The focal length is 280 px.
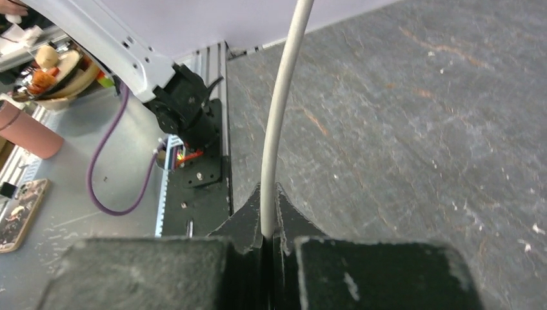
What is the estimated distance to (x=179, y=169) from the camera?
49.5 centimetres

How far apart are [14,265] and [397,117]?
0.70m

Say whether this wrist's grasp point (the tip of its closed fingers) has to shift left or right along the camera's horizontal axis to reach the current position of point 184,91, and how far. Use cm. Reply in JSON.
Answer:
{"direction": "left", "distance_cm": 12.6}

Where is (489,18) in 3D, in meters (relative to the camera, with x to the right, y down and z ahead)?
(0.385, -0.243, 0.488)

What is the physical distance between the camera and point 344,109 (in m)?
0.47

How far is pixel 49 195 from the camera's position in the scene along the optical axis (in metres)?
0.57

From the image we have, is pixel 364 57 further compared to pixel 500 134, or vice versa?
pixel 364 57

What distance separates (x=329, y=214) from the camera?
37.8cm

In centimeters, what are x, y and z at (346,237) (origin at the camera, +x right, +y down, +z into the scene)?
(9.5, 10.4, 35.4)

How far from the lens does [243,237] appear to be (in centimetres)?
7.8

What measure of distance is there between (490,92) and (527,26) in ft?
0.53

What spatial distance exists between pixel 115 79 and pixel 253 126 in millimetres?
448

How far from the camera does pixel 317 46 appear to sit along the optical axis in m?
0.59

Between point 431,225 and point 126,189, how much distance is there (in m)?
0.50

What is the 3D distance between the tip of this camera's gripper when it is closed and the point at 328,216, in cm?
24.9

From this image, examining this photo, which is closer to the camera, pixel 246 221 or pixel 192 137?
pixel 246 221

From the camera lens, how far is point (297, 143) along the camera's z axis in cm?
46.0

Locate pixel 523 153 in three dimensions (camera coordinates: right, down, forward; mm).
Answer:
(317, -3, 348)

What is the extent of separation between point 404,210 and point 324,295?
36.5 centimetres

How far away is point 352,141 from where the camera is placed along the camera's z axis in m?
0.43

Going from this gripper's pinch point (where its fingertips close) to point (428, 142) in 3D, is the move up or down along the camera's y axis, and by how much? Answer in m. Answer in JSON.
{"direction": "up", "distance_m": 0.036}

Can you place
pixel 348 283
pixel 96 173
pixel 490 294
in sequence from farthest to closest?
pixel 96 173, pixel 490 294, pixel 348 283

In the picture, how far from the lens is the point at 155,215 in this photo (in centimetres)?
46.2

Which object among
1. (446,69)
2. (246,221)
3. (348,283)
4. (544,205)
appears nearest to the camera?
(348,283)

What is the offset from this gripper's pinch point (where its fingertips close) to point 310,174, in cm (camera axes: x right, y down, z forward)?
(6.0, 1.1, 27.2)

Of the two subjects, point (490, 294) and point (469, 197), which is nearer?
point (490, 294)

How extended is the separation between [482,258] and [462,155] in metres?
0.13
